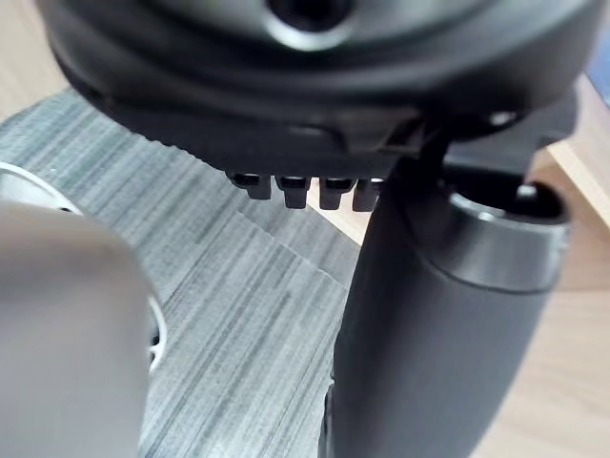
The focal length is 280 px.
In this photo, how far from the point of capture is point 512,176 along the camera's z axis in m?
0.049

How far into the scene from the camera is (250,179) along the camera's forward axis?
0.099 meters

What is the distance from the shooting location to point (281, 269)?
1.990 feet

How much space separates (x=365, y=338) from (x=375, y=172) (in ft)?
0.120

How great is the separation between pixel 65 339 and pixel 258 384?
0.473m

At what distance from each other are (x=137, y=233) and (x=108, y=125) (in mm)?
197

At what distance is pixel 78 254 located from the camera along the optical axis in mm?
185

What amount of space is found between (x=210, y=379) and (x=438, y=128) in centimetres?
59.6

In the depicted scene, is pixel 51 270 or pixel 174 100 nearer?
pixel 174 100

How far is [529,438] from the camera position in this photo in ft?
1.423

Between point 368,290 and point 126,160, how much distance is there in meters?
0.590

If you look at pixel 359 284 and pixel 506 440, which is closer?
pixel 359 284

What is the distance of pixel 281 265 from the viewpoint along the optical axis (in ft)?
1.992

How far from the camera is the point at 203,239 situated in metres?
0.548

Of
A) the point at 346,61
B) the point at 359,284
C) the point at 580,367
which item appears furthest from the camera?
the point at 580,367

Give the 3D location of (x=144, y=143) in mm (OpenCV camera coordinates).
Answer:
(-318, -182, 523)

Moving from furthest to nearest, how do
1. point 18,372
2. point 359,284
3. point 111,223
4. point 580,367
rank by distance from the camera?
point 111,223 > point 580,367 > point 18,372 > point 359,284

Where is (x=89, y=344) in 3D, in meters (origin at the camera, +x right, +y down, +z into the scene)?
(-0.135, 0.060, 0.167)

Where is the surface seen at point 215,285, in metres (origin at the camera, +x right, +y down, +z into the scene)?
(-0.197, 0.082, 0.550)

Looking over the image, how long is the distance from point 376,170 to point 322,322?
1.983 feet

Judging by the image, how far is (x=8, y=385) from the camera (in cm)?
11.7

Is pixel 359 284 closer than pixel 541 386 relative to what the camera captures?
Yes

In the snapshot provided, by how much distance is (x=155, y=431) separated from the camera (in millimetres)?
489
